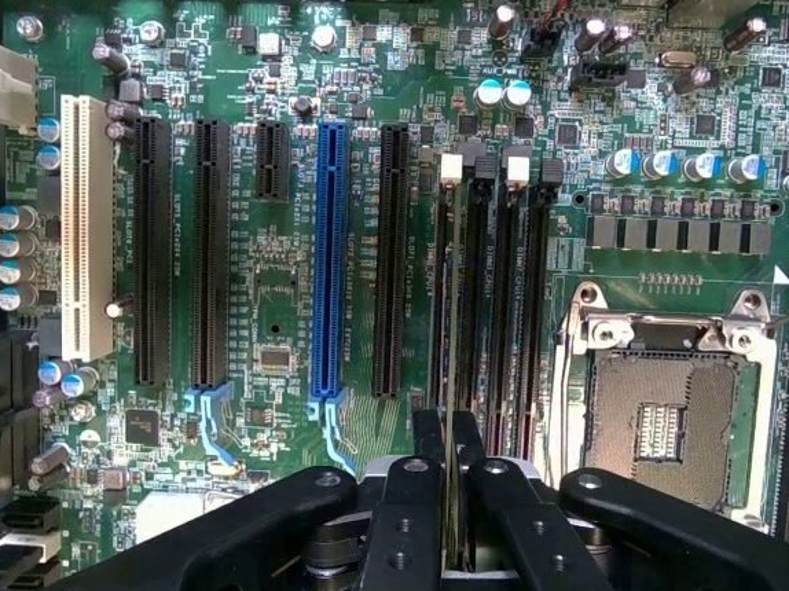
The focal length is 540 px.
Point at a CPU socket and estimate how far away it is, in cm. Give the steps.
Position in the image: (671, 413)
Edge pixels: (550, 395), (772, 410)
Size in the image = sqrt((772 - 550)^2 + (410 - 395)^2) = 223 px
Real size: about 7.8 cm
Depth = focal length * real size / size in the image = 540 * 7.8 / 223 = 18.9 cm
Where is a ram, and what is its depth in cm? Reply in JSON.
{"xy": [448, 294], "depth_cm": 18.3}
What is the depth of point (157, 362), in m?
0.183
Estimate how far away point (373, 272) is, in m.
0.186
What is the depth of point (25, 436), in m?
0.184
